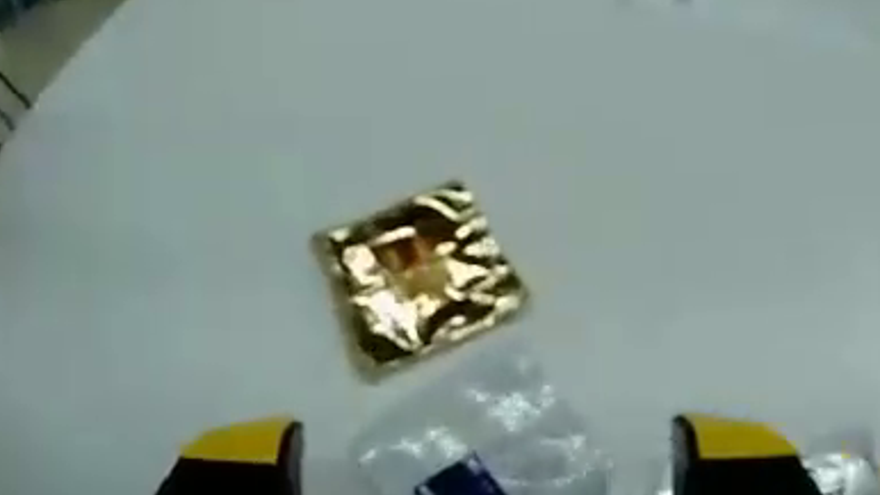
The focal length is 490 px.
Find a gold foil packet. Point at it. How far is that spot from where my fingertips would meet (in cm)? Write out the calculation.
Where the fingertips would meet: at (478, 388), depth ≈ 12.4 cm
Gold foil packet: at (420, 277), depth ≈ 17.3 cm
Forward = object depth - fingertip depth = 17.3 - 12.4 = 4.9 cm
Right of the fingertips ≈ -2.2 cm
Down from the fingertips ≈ -2.3 cm
Total distance = √(forward² + right² + down²) = √(4.9² + (-2.2)² + (-2.3)²) = 5.8 cm
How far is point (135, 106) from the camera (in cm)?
24.0
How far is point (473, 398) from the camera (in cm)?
14.7
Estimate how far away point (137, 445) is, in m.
0.13
